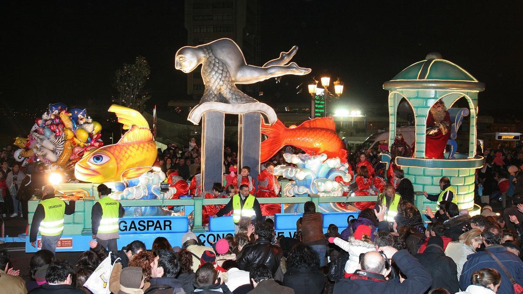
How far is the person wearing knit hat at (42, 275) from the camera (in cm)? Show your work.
Edge pixels: (42, 265), (39, 285)
Actual size ≈ 18.6 cm
Apparent size = √((42 - 39)² + (285 - 265)²) = 20 px
Focal length ≈ 460 px
Distance = focal length · actual size / apparent size = 460 · 18.6 / 20 = 427.8 cm
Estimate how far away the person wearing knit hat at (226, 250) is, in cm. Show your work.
Edge pixels: (223, 238), (233, 260)
Actual size ≈ 25.7 cm
Apparent size = √((233 - 223)² + (260 - 238)²) = 24 px
Distance = focal length · actual size / apparent size = 460 · 25.7 / 24 = 492.6 cm
